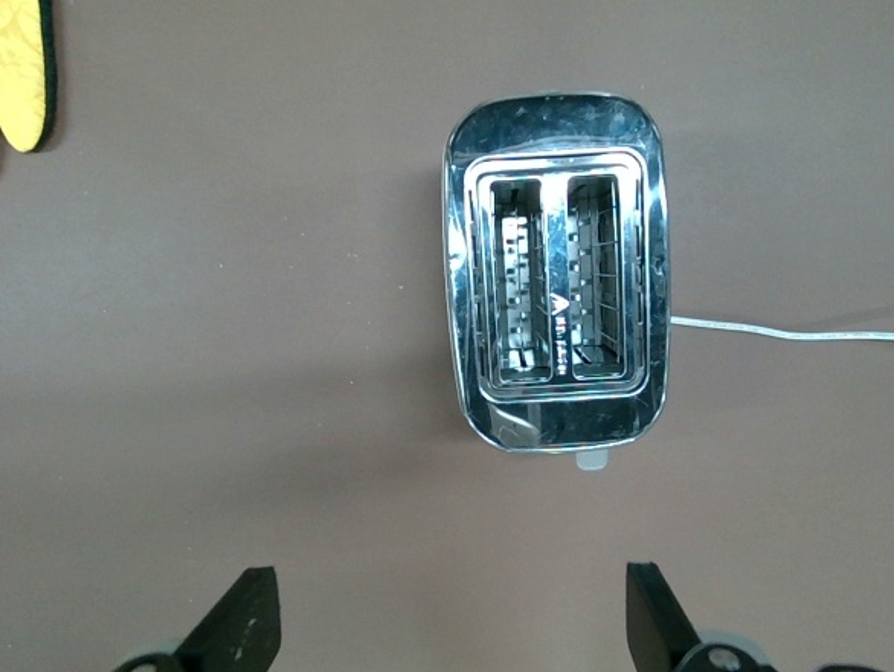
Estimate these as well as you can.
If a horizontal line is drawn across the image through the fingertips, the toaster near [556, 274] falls above it.
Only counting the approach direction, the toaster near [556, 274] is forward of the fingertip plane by 0.26 metres.
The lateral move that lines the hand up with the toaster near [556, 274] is 0.06 metres to the right.
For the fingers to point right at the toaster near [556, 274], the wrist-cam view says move up.
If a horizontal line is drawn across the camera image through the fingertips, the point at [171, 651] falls below it.
